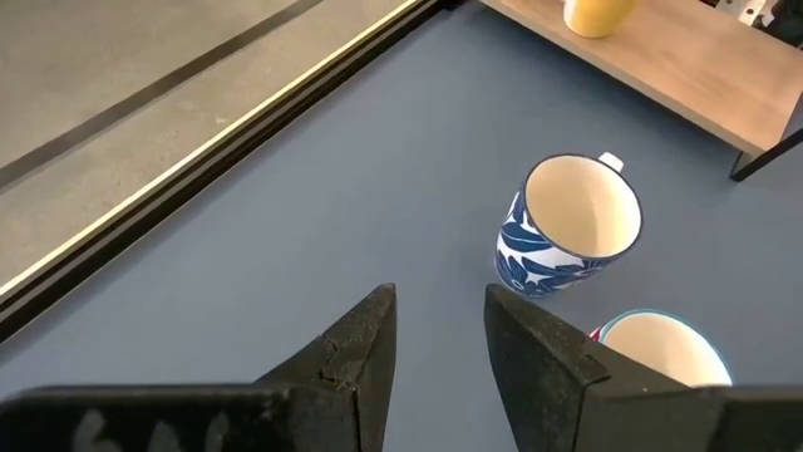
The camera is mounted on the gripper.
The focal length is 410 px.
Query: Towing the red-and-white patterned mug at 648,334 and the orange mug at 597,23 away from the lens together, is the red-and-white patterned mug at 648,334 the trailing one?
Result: yes
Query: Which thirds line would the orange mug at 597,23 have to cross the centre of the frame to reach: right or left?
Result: left
